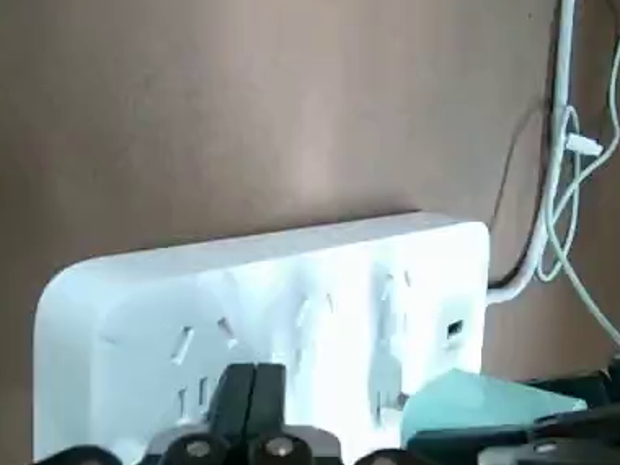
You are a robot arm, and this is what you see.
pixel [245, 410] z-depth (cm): 13
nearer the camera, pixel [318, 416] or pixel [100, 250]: pixel [100, 250]
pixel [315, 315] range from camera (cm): 19
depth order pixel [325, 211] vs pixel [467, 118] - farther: pixel [467, 118]
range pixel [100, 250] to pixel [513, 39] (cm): 25
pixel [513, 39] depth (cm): 32
